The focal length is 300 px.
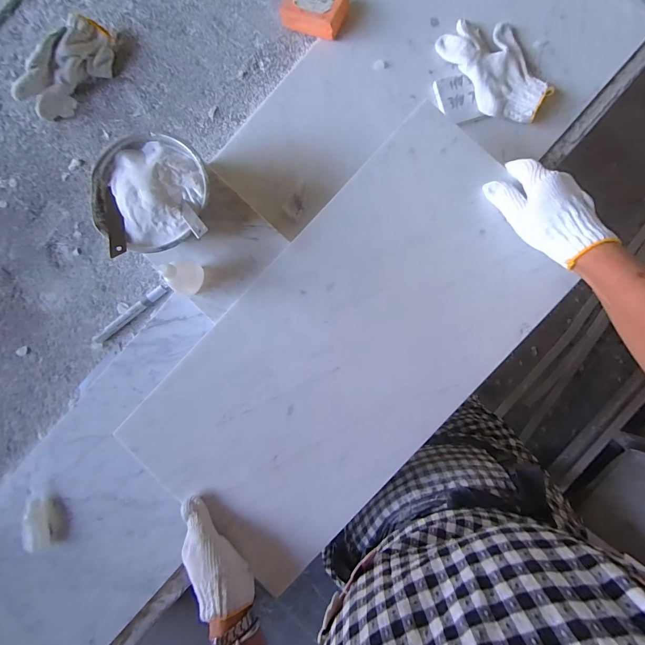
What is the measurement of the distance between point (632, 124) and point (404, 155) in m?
1.514

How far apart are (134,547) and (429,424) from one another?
1.670ft

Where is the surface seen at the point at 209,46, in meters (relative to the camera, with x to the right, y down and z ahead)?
(-0.187, -0.456, 0.498)

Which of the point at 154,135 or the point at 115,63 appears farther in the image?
the point at 115,63

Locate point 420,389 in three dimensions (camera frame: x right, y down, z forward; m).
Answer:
(0.128, 0.088, 0.396)

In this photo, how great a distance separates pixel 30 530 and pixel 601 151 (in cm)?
208.9

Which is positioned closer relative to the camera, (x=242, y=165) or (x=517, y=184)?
(x=517, y=184)

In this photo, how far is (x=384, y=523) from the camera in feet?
1.331

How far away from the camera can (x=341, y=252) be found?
0.393 metres

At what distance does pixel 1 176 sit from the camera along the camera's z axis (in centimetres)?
49.6

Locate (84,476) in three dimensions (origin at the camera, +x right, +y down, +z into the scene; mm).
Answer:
(-384, 250, 487)

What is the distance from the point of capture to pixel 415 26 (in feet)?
1.576

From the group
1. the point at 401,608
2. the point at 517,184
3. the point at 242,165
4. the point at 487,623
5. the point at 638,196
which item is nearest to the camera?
the point at 487,623

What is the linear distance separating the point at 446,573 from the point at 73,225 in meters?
0.670

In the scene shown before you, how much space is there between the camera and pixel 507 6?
0.478 m

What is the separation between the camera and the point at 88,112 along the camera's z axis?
50.2cm

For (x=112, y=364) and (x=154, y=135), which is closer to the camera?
(x=154, y=135)

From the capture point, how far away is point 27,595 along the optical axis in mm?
490

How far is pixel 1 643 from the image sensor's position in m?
0.487

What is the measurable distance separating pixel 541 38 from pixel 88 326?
865mm

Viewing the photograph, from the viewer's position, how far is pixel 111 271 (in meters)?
0.501

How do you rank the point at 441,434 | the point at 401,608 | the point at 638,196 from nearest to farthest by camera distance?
1. the point at 401,608
2. the point at 441,434
3. the point at 638,196

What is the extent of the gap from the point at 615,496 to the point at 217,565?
1262 mm
